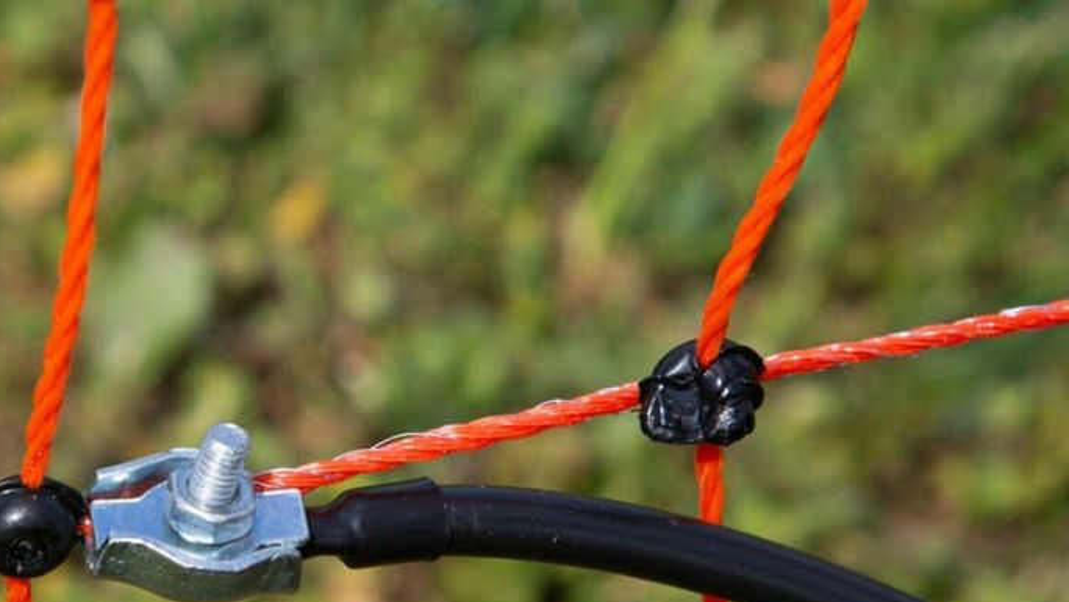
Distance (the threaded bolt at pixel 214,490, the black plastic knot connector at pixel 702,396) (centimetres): 5
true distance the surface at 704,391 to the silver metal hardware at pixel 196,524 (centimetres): 5
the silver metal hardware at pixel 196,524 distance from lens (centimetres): 24
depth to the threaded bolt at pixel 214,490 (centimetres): 23
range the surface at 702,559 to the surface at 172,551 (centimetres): 5
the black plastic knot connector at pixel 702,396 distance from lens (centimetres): 25
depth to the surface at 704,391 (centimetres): 25
